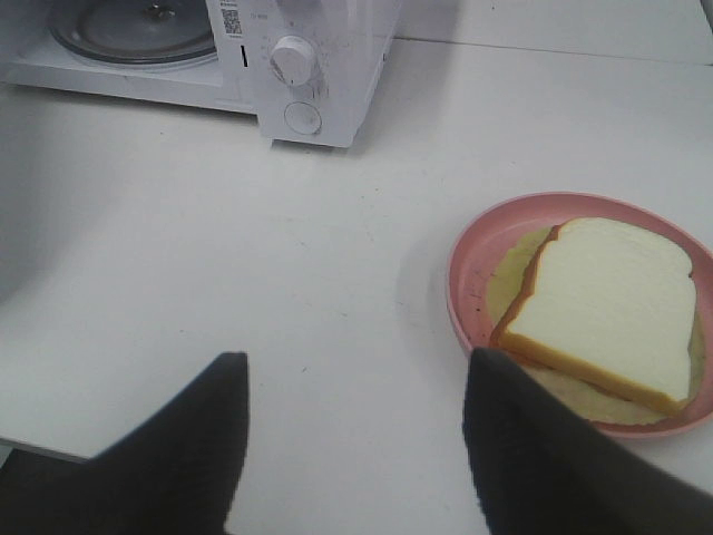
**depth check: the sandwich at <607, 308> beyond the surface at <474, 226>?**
No.

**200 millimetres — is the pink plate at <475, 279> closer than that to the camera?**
No.

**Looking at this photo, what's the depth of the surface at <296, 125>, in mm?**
528 millimetres.

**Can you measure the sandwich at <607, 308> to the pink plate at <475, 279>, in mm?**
103 millimetres.

